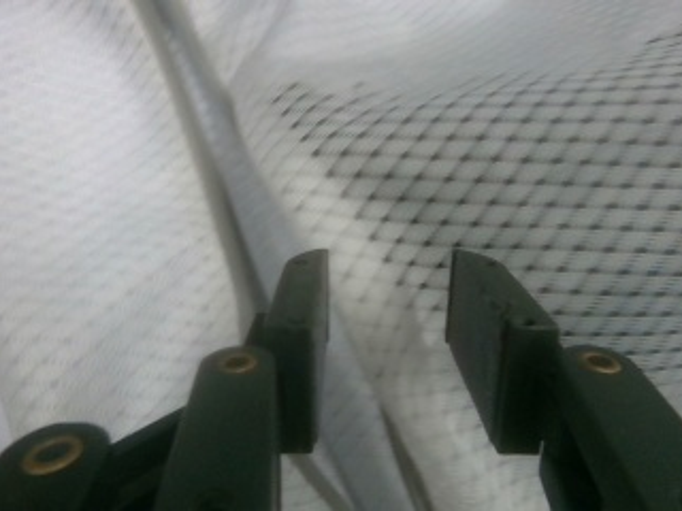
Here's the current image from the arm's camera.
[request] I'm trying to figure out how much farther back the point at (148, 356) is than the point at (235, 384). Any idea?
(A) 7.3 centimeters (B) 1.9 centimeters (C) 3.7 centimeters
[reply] (A) 7.3 centimeters
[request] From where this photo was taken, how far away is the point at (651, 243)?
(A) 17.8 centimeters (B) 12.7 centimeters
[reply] (B) 12.7 centimeters
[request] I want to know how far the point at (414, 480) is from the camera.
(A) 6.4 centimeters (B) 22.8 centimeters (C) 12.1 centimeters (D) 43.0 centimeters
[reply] (C) 12.1 centimeters
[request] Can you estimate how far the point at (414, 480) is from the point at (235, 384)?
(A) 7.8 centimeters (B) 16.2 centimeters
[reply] (A) 7.8 centimeters
